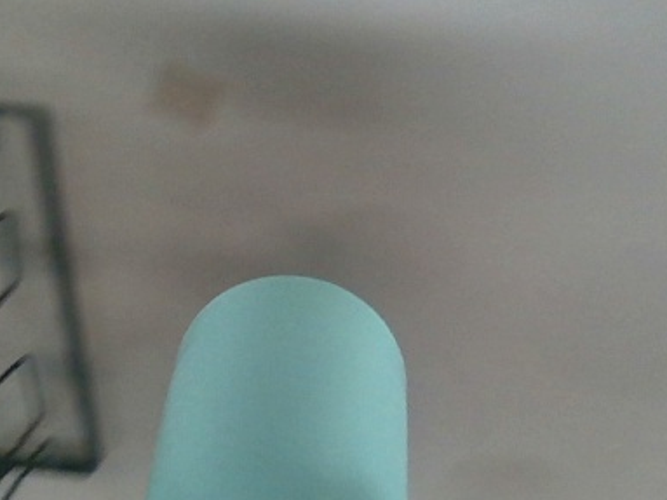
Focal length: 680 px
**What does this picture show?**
A smooth, rounded mint green object rises from the bottom edge in front of a pale, blurry surface, with part of a dark wire rack at the left.

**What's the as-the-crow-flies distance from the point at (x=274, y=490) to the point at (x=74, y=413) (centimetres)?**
32.0 centimetres.

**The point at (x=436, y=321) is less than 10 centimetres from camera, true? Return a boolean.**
False

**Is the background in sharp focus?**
No, the background is blurry.

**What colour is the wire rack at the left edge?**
Dark grey or black

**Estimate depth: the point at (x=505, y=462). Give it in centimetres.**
39.1 centimetres.

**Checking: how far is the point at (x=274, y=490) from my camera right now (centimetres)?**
12.2 centimetres.

